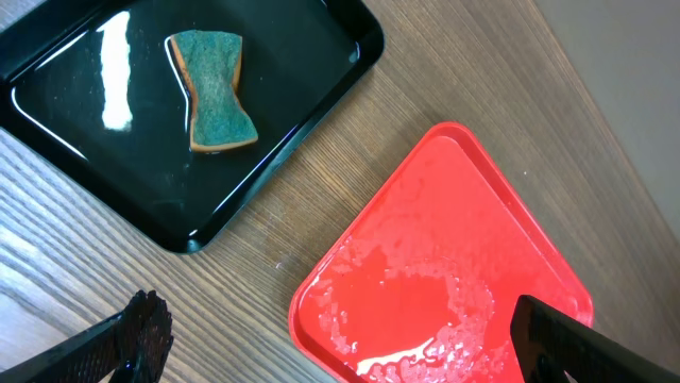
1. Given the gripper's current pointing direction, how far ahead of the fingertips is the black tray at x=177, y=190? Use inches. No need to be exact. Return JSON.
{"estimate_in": 8}
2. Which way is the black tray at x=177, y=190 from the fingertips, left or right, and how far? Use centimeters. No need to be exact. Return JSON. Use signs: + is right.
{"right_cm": -14}
